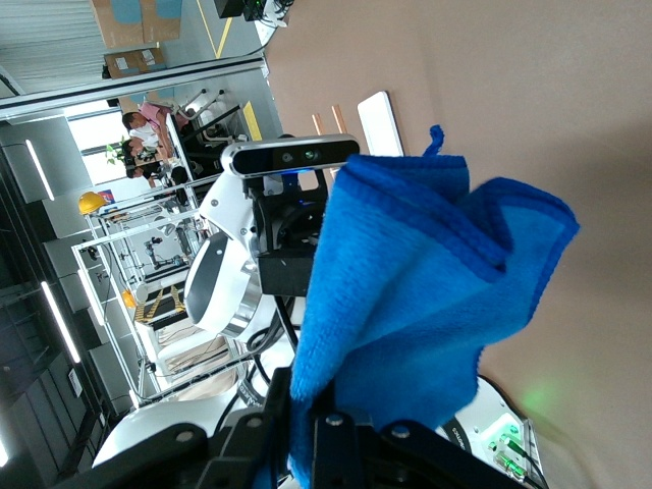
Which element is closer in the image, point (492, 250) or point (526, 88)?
point (492, 250)

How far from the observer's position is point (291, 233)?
0.283 meters

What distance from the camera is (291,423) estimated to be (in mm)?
131

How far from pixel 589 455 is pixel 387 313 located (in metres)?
0.697

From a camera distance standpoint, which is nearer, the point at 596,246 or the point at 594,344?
the point at 596,246

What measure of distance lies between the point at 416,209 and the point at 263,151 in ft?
0.560

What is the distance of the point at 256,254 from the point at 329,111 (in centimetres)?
75.1

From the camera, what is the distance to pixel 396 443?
105 mm

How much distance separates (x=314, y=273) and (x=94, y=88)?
3.750ft

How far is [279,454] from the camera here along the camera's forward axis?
0.121 metres

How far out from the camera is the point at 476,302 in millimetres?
149

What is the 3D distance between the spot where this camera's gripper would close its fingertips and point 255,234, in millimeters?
159

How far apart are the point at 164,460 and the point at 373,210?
0.089m

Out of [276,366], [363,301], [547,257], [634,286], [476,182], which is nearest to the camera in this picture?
[363,301]

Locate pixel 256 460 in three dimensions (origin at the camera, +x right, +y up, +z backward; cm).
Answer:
(-1.8, -5.3, -9.7)

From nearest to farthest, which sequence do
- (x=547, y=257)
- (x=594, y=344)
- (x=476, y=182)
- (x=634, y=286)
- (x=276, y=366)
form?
(x=547, y=257)
(x=276, y=366)
(x=634, y=286)
(x=594, y=344)
(x=476, y=182)

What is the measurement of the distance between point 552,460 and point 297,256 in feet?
2.335

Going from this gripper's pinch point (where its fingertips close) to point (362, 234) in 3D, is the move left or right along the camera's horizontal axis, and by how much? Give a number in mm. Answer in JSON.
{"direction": "right", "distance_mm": 21}

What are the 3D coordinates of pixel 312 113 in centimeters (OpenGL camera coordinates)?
(-4.4, 35.6, -105.7)

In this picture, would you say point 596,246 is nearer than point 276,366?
No

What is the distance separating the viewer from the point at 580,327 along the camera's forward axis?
1.844 ft

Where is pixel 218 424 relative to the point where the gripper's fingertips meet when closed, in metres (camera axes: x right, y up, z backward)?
(-0.122, -0.155, -0.308)

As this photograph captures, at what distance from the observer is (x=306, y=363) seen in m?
0.130

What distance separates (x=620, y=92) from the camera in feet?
1.396

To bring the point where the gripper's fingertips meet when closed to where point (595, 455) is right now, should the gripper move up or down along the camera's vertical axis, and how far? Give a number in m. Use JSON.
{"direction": "down", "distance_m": 0.269}

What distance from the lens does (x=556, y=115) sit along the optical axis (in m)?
0.494

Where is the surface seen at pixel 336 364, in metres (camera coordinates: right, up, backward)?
(0.003, -0.039, -0.131)
